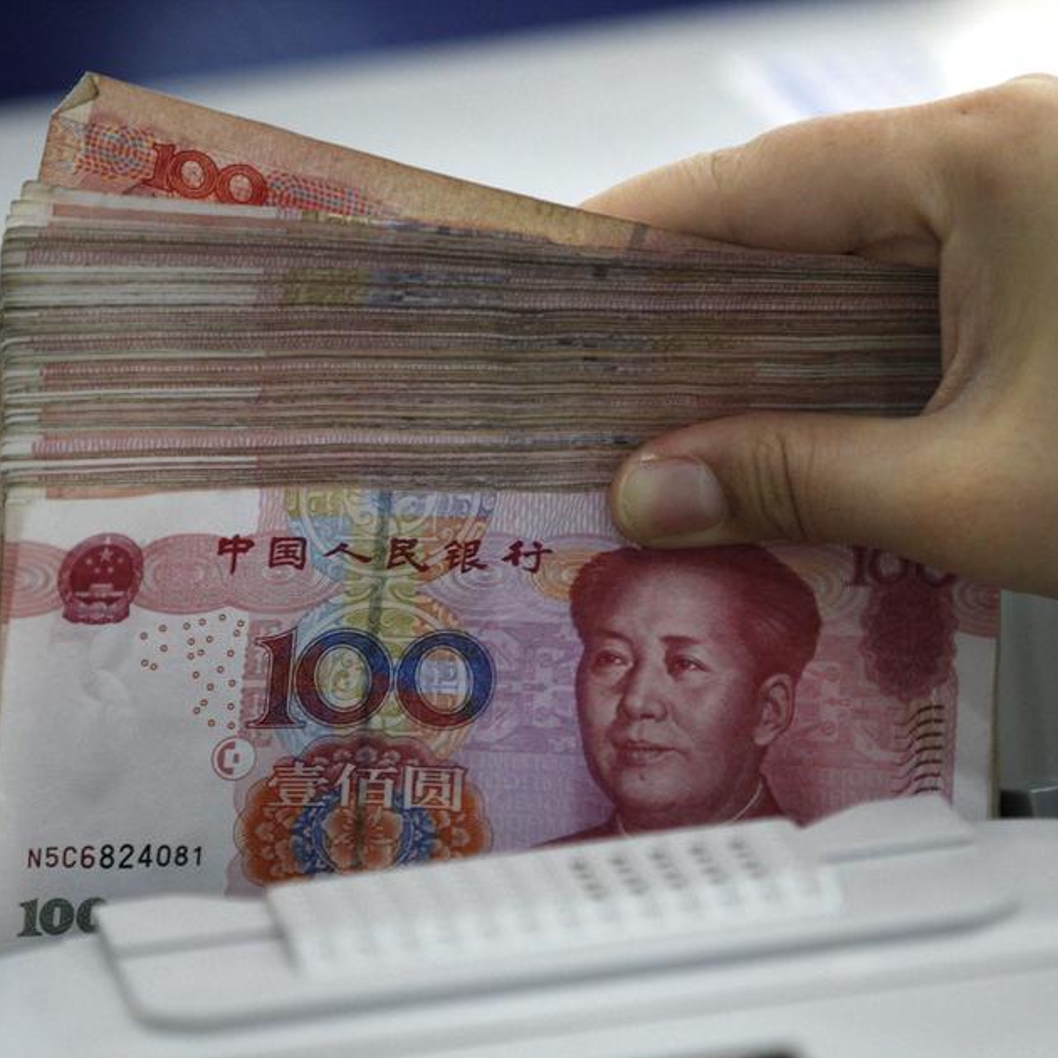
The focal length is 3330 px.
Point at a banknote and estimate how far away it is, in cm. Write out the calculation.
Pixel: (437, 686)
Edge pixels: (2, 701), (993, 654)
Size in the image = √((993 − 2)² + (701 − 654)²) = 992 px
Real size ≈ 15.5 cm
Depth = focal length × real size ÷ size in the image = 3330 × 15.5 ÷ 992 = 52.0 cm
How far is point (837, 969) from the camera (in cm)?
45.8
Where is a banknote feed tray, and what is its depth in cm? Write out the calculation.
Pixel: (551, 919)
Edge pixels: (116, 968), (988, 870)
Size in the image = √((988 − 116)² + (968 − 870)²) = 877 px
Real size ≈ 12.3 cm
Depth = focal length × real size ÷ size in the image = 3330 × 12.3 ÷ 877 = 46.7 cm
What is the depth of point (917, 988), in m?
0.456
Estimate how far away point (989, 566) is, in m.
0.521
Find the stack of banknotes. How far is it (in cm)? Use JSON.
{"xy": [407, 528], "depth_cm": 51.6}
